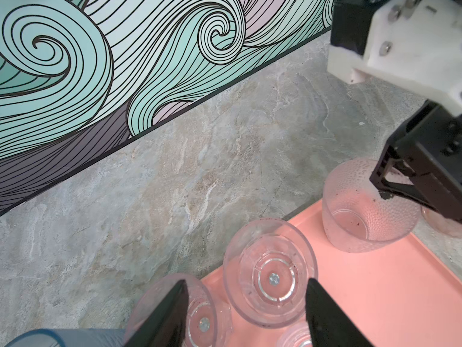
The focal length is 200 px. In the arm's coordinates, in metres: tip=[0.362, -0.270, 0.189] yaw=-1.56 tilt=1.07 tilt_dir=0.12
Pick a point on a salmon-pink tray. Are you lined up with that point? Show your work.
Salmon-pink tray: at (402, 297)
Going straight down, the gripper lands at: (278, 302)
Error right in the picture ~ 0.135 m
Error up in the picture ~ 0.003 m
Picture right, in the arm's axes = (cos(yaw), sin(yaw)) = (cos(-1.56), sin(-1.56)) = (0.011, -1.000)
Picture up, in the arm's axes = (-sin(yaw), cos(yaw)) = (1.000, 0.011)
Move = error right * picture right + error up * picture up = 0.135 * (0.011, -1.000) + 0.003 * (1.000, 0.011) = (0.004, -0.135) m
Target = tip + move = (0.362, -0.270) + (0.004, -0.135) = (0.366, -0.405) m
Length of the move = sqrt(0.004**2 + (-0.135)**2) = 0.135 m
Lined up (within 0.02 m)? 0.135 >= 0.02, so no
